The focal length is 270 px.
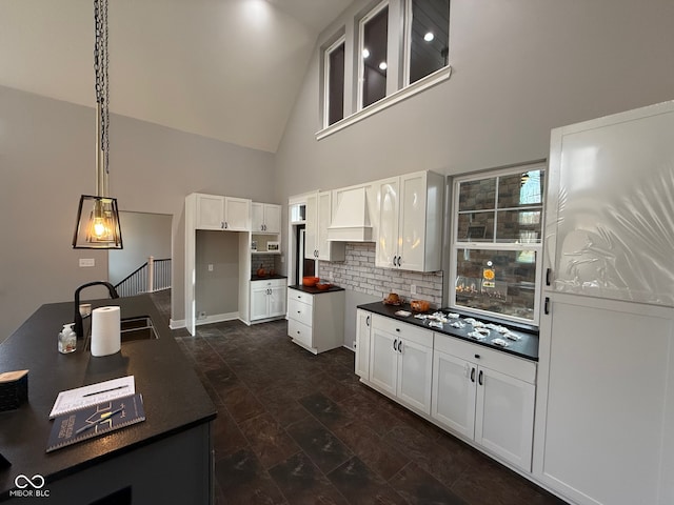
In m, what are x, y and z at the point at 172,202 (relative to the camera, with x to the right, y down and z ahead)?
(-3.06, -0.93, 4.99)

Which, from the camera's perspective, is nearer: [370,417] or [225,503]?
[225,503]

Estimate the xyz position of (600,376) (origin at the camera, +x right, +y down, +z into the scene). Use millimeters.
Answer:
(1575, 739, 1604)

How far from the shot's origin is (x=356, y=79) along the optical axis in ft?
13.6

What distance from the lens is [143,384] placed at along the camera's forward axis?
1390 millimetres

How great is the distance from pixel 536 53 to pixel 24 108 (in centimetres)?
641

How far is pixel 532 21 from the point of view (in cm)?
233

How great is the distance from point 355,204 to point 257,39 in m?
3.29

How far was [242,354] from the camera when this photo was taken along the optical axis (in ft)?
13.2

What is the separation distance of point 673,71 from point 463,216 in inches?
65.6

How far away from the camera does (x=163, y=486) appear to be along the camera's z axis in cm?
109

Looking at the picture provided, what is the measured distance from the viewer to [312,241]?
180 inches

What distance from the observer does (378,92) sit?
396cm

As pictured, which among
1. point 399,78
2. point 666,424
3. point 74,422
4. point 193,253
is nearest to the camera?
point 74,422

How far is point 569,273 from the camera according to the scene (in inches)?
68.2

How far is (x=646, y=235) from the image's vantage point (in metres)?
1.49

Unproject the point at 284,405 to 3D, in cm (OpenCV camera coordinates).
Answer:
(-54, 159, 280)

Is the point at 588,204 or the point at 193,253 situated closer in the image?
the point at 588,204

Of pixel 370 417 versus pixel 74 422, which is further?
pixel 370 417

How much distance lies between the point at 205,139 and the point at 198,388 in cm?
524

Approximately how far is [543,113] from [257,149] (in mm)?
5181

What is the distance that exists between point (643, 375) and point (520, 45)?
2684 millimetres

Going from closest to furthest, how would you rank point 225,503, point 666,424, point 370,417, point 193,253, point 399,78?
1. point 666,424
2. point 225,503
3. point 370,417
4. point 399,78
5. point 193,253
